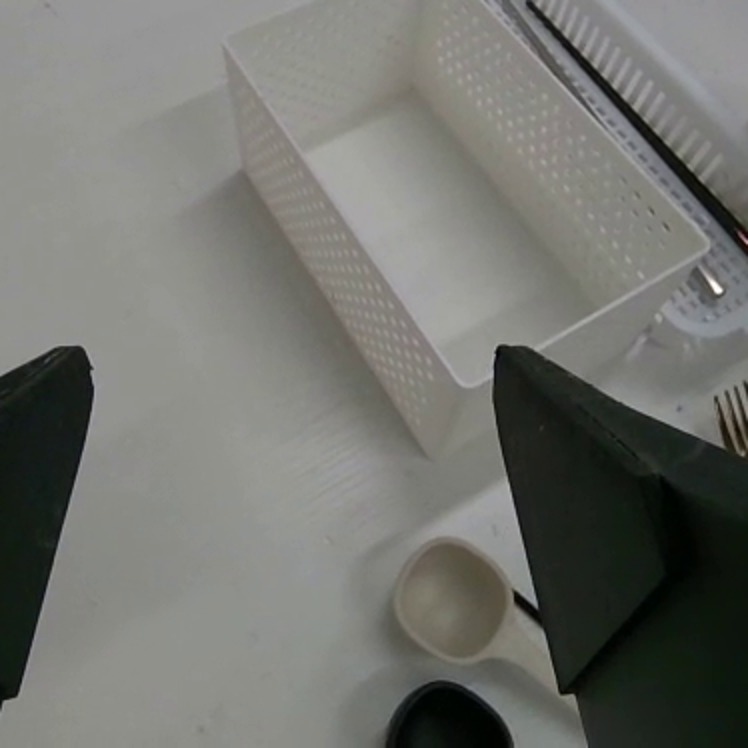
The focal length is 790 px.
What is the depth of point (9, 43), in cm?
49.2
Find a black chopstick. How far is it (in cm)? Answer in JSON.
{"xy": [725, 219], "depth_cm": 41.3}
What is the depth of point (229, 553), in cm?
34.7
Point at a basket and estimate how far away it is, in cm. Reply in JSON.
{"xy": [459, 207], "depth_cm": 42.6}
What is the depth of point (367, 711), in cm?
31.8
